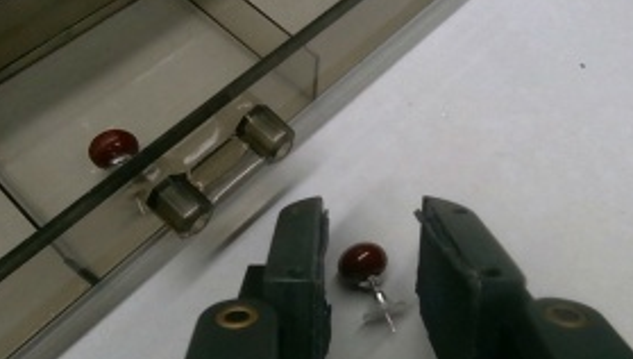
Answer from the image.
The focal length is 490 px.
viewer distance to the surface at (57, 96)	134 mm
distance the surface at (339, 176) to the red-headed push pin at (364, 266)	30 mm
lens-to-red-headed push pin at (364, 266) distance	107 mm
the surface at (439, 239) z-depth	82 mm
the surface at (618, 26) depth	160 mm
camera range to the surface at (339, 176)	129 mm
measured depth of the surface at (110, 212)	95 mm
